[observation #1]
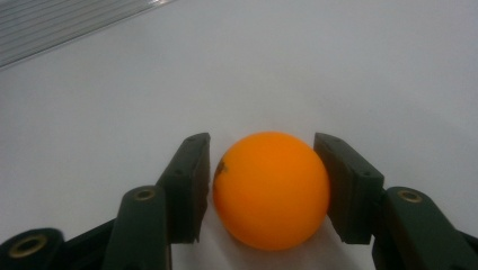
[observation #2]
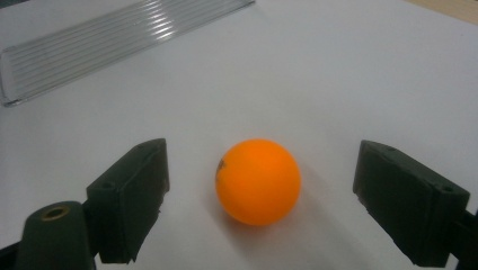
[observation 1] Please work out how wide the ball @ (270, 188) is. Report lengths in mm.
approximately 35 millimeters
